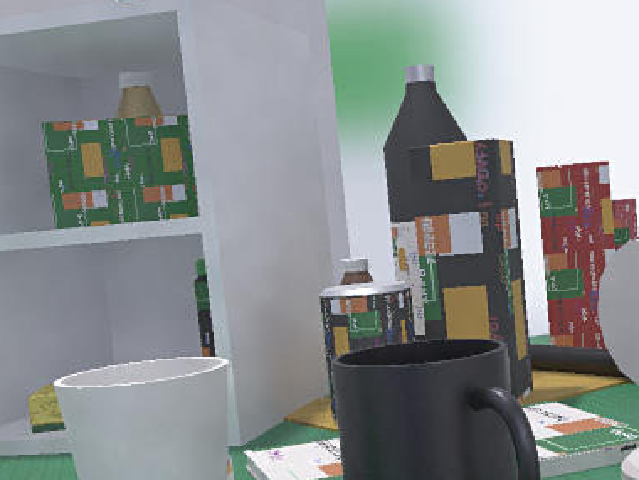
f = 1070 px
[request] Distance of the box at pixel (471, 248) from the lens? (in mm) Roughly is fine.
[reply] about 860mm
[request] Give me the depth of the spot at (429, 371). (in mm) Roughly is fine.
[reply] about 473mm
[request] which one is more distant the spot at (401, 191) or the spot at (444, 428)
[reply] the spot at (401, 191)
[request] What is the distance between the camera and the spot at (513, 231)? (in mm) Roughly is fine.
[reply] about 889mm
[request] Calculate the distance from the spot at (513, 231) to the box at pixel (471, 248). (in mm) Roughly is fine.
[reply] about 51mm
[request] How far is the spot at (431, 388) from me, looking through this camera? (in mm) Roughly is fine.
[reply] about 474mm
